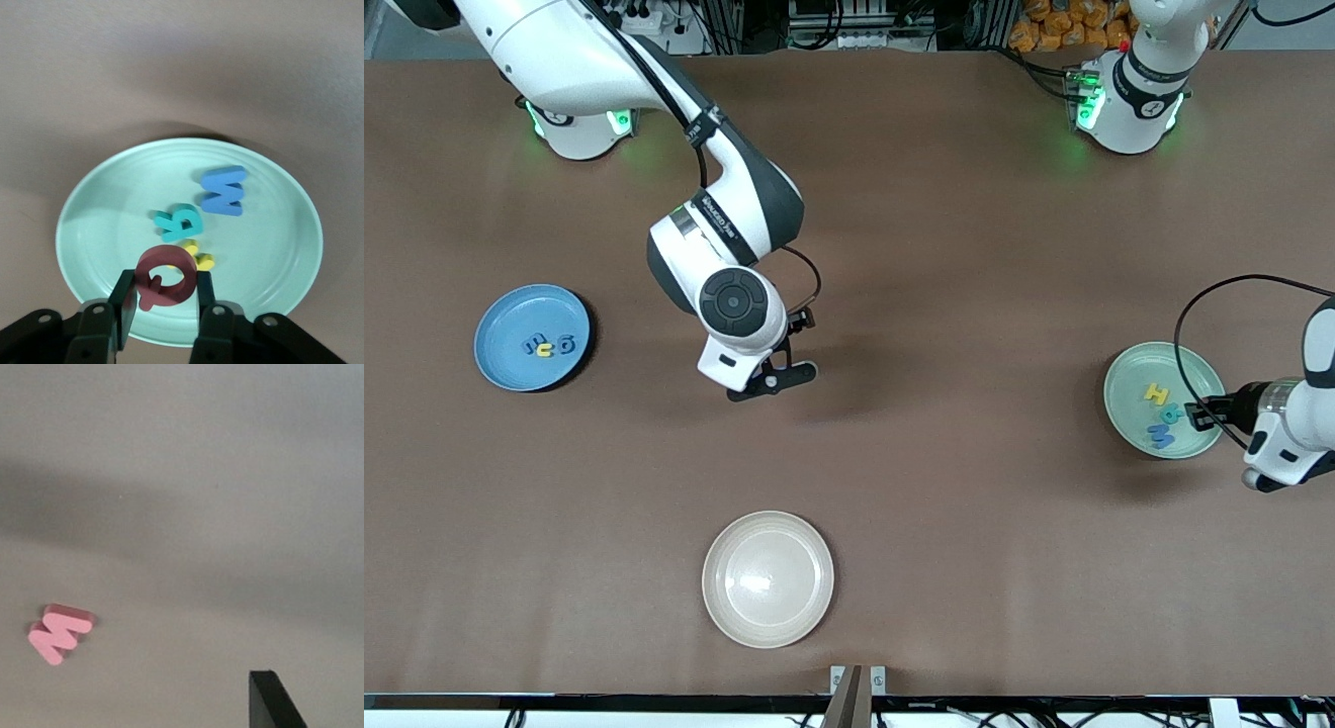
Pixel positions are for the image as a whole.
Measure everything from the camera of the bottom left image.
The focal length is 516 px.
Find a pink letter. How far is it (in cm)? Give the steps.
Location: (60, 634)
Opposite edges: (42, 614), (78, 644)
Apparent span = sqrt((78 - 42)**2 + (644 - 614)**2) = 47 px
Physical span ~ 2.5 cm
Depth = focal length * physical span / apparent span = 516 * 2.5 / 47 = 27.4 cm
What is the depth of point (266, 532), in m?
0.250
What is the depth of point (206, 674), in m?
0.287
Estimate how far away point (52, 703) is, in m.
0.296
